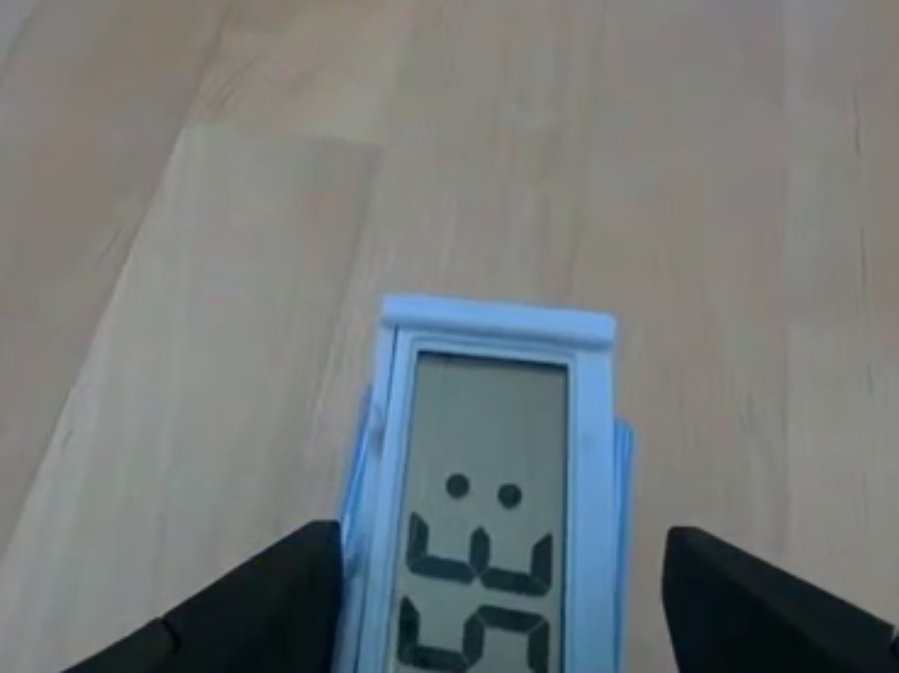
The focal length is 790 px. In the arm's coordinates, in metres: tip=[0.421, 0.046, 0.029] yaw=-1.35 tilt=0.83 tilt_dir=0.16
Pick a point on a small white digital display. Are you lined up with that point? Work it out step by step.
Small white digital display: pixel (476, 632)
Going straight down, the gripper lands at: (499, 557)
Error right in the image ≈ -0.005 m
Error up in the image ≈ -0.011 m
Image right, in the arm's axes = (cos(yaw), sin(yaw)) = (cos(-1.35), sin(-1.35)) = (0.219, -0.976)
Image up, in the arm's axes = (-sin(yaw), cos(yaw)) = (0.976, 0.219)
Move = error right × image right + error up × image up = -0.005 × (0.219, -0.976) + (-0.011) × (0.976, 0.219) = (-0.012, 0.002) m
Target = tip + move = (0.421, 0.046) + (-0.012, 0.002) = (0.409, 0.048) m
Length of the move = √((-0.012)² + 0.002²) = 0.012 m
Lined up (within 0.02 m)? 0.012 < 0.02, so yes
